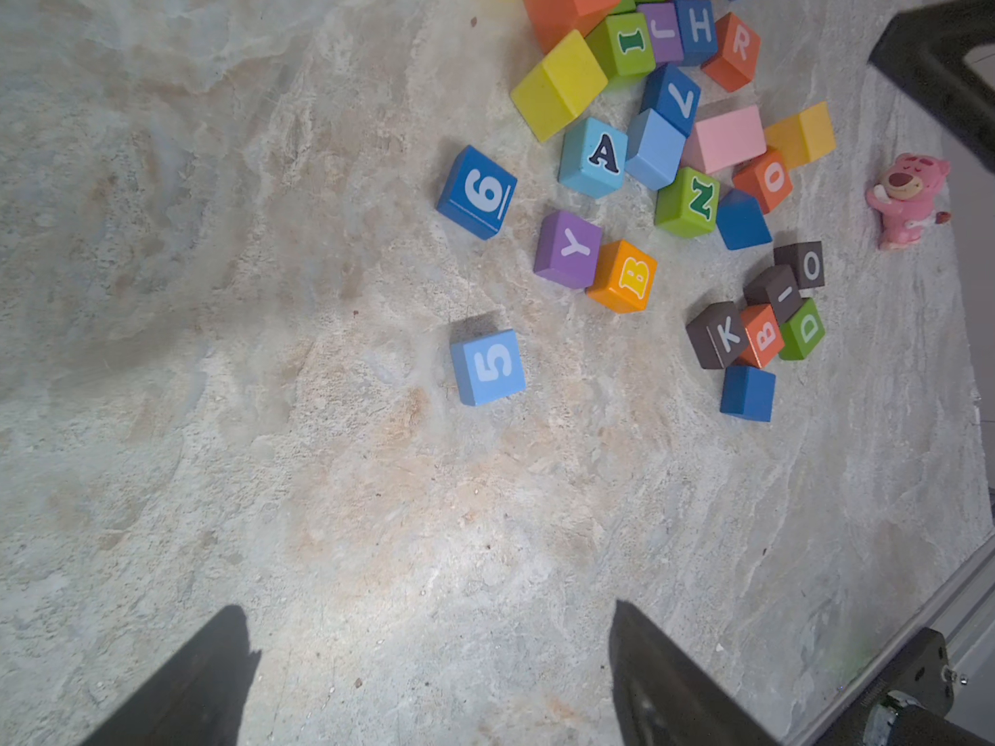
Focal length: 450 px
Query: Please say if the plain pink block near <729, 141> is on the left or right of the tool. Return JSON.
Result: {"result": "right"}
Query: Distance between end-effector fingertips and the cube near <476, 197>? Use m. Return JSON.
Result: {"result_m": 0.171}
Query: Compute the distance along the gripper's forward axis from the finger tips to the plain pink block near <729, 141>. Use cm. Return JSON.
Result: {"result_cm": 24.3}
